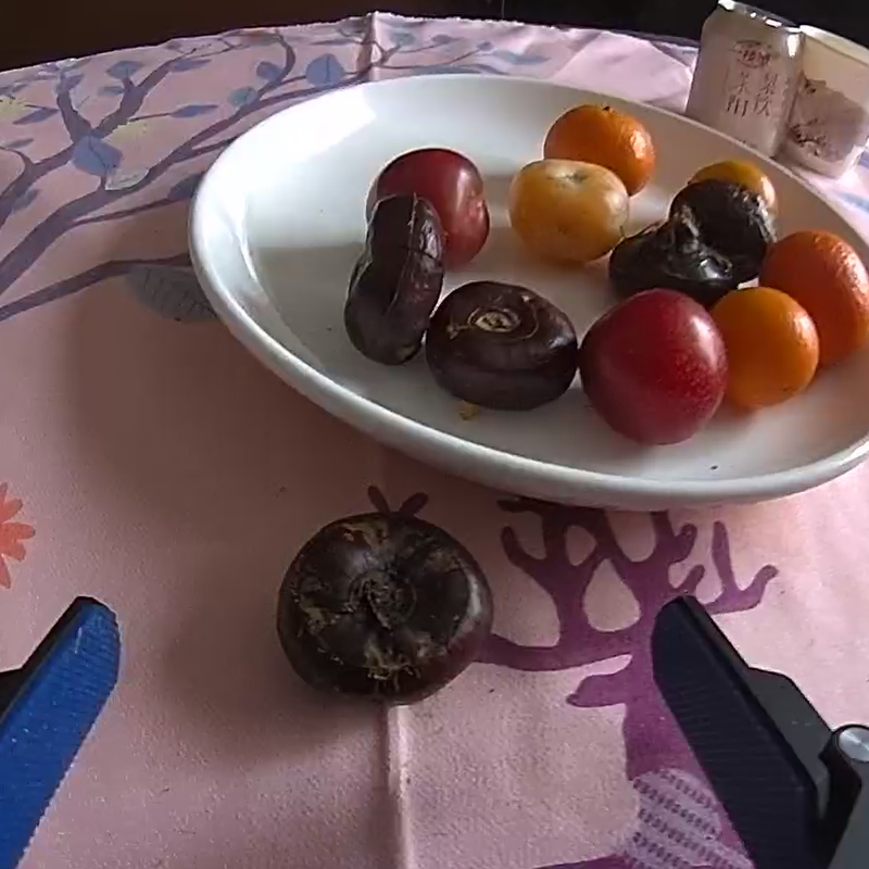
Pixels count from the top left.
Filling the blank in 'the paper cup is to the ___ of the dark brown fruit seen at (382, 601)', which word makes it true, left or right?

right

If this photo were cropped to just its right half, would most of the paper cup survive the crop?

yes

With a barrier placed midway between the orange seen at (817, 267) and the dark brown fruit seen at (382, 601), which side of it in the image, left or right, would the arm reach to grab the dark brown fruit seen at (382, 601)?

left

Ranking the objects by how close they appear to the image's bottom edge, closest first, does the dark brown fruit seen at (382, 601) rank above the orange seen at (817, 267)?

yes

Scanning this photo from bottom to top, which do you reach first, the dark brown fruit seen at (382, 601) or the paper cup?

the dark brown fruit

